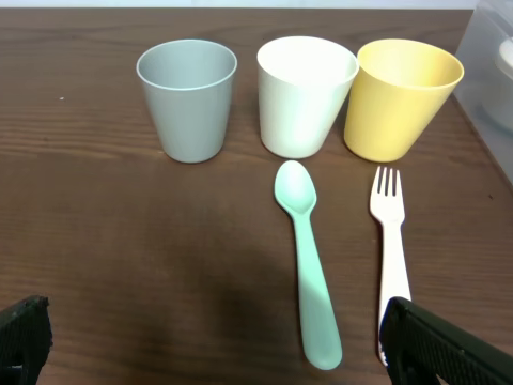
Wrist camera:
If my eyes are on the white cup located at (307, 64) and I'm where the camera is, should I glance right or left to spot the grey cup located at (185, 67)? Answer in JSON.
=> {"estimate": "left"}
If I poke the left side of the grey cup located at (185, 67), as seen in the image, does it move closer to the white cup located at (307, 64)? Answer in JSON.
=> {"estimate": "yes"}
